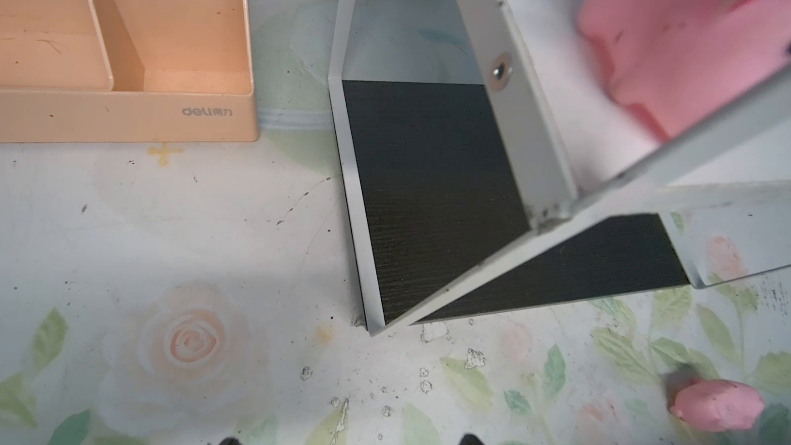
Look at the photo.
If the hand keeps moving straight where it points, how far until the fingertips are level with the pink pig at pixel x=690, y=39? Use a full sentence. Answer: The pink pig at pixel x=690, y=39 lies ahead of the gripper tips, along the gripper axis, by 0.6 cm.
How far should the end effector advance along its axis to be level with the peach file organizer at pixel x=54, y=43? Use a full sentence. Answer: The fingertips would draw even with the peach file organizer at pixel x=54, y=43 after a forward move of 18.2 cm.
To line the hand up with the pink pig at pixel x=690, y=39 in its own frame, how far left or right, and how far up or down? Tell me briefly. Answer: It's 6.1 cm to the right and 9.4 cm up.
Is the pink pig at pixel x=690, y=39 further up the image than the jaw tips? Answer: Yes.
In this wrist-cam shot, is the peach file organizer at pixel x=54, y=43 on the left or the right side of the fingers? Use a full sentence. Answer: For alignment with the peach file organizer at pixel x=54, y=43, the direction of travel is left.
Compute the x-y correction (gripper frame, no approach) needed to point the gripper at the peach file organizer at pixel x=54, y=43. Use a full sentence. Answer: Move the gripper 18.8 cm to the left and 10.8 cm up.
